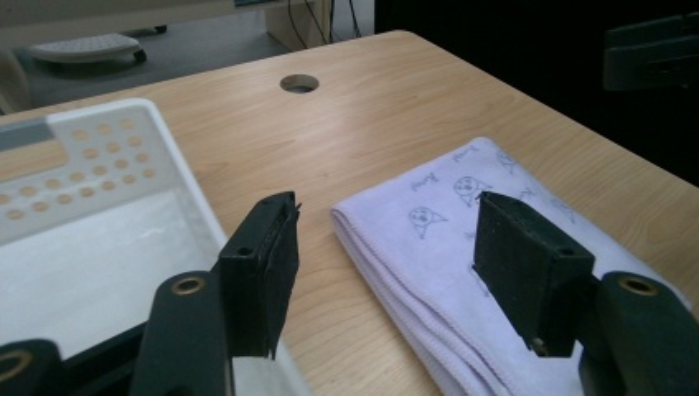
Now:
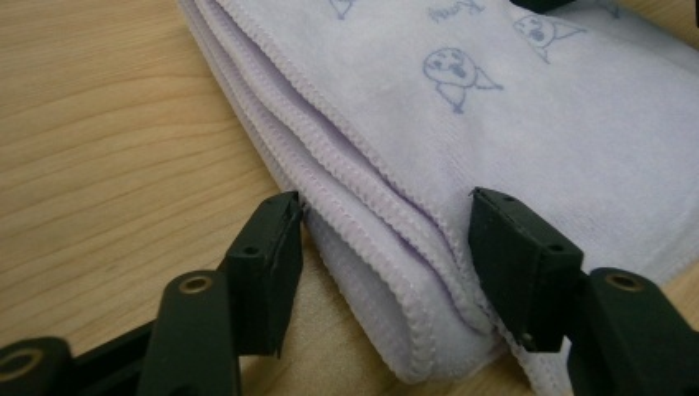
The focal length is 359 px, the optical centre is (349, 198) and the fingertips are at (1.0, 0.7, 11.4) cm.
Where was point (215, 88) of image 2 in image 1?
[357, 275]
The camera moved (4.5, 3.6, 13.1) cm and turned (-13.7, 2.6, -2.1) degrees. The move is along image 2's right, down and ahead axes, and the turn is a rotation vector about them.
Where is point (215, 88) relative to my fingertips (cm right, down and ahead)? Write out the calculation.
Match in image 1: (357, 275)
Lens distortion: small
Corrected for the turn = (357, 275) rotated by (13.7, -2.6, 2.1) degrees = (339, 188)
Parallax in x = 339 - 215 = 124 px
Pixels from centre = 339 - 349 = -10 px
Depth = (focal length * move right - pixels from centre * move ahead) / parallax = (359 * 4.5 - (-10) * 13.1) / 124 = (1615.5 - (-131)) / 124 = 1746.5 / 124 = 14.1 cm
Right of the camera = (x - centre x) * depth / focal length = (215 - 349) * 14.1 / 359 = -5.3 cm
Down from the camera = (y - centre y) * depth / focal length = (88 - 198) * 14.1 / 359 = -4.3 cm
Offset = (right, down, depth) - fingertips = (-5.3, -4.3, 14.1) - (1.0, 0.7, 11.4) = (-6.3, -5.0, 2.7) cm
Would closing now pinch that exact spot? no
